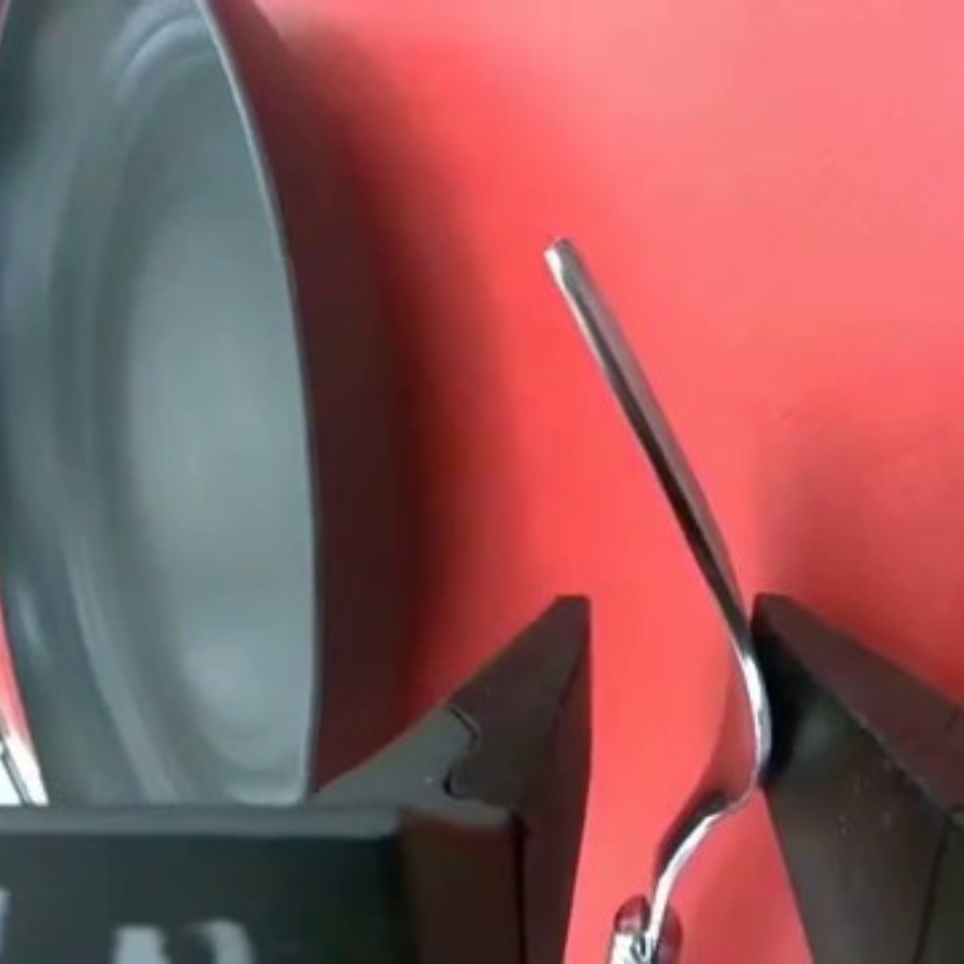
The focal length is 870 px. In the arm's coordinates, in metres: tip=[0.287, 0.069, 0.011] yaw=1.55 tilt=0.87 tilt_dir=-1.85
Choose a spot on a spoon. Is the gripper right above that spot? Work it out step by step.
Spoon: pixel (729, 780)
Spot straight below the gripper: (740, 616)
Gap right in the image ≈ -0.002 m
Gap up in the image ≈ -0.024 m
Image right, in the arm's axes = (cos(yaw), sin(yaw)) = (cos(1.55), sin(1.55)) = (0.021, 1.000)
Image up, in the arm's axes = (-sin(yaw), cos(yaw)) = (-1.000, 0.021)
Move = gap right × image right + gap up × image up = -0.002 × (0.021, 1.000) + (-0.024) × (-1.000, 0.021) = (0.024, -0.003) m
New position = tip + move = (0.287, 0.069) + (0.024, -0.003) = (0.311, 0.066) m
Distance to move = √(0.024² + (-0.003)²) = 0.024 m
Lined up (within 0.02 m)? 0.024 ≥ 0.02, so no
